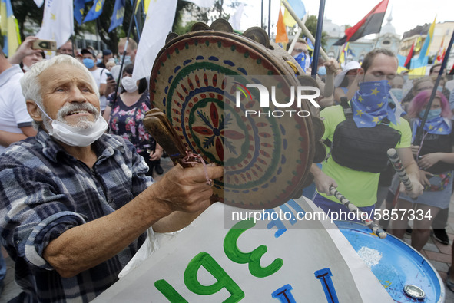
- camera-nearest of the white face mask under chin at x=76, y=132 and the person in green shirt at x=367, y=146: The white face mask under chin
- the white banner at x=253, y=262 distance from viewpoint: 89.6 cm
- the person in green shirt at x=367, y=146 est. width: 45.3 cm
